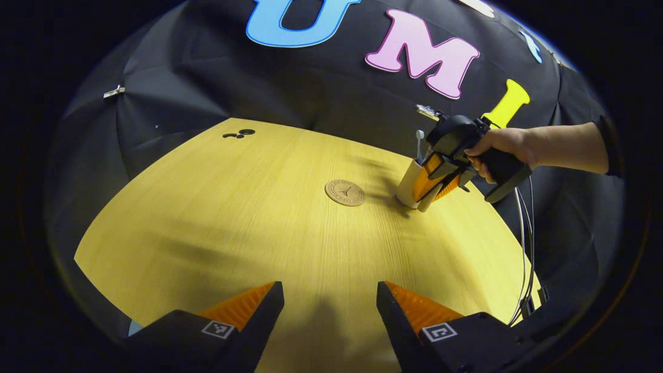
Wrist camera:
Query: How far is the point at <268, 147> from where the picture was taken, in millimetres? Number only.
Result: 502
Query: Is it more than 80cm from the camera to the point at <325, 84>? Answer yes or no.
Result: no
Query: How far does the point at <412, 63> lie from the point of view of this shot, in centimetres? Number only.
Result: 44.7
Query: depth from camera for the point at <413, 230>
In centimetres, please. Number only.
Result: 36.0
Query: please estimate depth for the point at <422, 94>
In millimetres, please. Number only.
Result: 526
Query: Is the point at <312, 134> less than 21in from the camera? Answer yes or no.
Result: no
